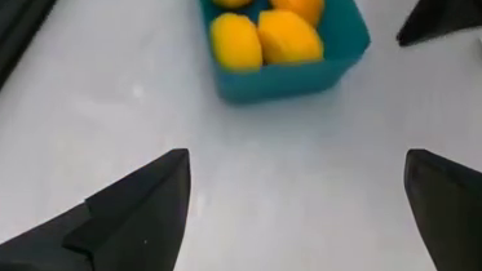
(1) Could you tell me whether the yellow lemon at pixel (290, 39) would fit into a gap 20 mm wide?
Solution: No.
